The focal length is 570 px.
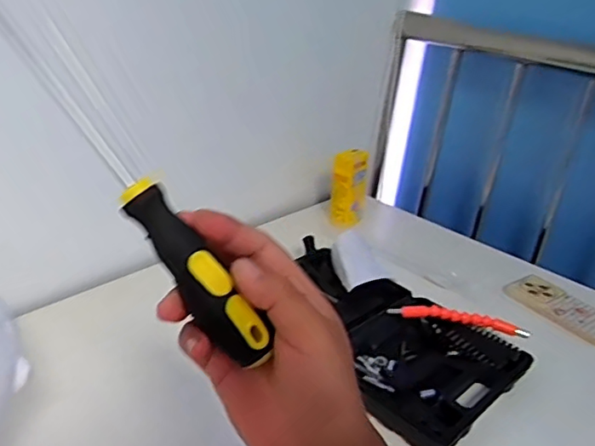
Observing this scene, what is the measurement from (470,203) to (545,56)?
0.37 meters

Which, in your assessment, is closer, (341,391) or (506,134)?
(341,391)

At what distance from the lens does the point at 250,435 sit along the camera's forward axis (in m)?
0.28

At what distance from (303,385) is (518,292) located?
2.317 ft

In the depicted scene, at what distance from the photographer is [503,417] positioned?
0.89 m

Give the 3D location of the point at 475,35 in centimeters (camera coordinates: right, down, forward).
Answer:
(36.2, -38.2, 115.8)

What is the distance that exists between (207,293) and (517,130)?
1.04m

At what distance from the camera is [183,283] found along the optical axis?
27.5cm

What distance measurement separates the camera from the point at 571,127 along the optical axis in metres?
1.10

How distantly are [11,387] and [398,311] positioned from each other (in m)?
0.48

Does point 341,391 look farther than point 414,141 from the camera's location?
No

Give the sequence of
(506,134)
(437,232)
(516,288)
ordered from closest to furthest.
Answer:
(516,288)
(437,232)
(506,134)

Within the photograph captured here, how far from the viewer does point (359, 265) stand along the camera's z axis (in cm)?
84.8

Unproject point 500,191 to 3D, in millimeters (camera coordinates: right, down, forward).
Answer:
(450, -69, 1265)

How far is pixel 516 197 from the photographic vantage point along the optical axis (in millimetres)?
1258

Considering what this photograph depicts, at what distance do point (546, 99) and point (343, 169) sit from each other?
0.41 m

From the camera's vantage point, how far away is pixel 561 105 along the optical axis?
1064 mm

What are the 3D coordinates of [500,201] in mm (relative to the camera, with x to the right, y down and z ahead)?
(457, -49, 1286)

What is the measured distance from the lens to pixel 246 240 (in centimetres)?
28.8

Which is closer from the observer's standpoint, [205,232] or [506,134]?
[205,232]

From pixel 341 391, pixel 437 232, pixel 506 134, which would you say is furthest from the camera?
pixel 506 134

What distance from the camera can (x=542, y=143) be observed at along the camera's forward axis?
118.7 cm

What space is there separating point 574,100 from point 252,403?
3.168 feet
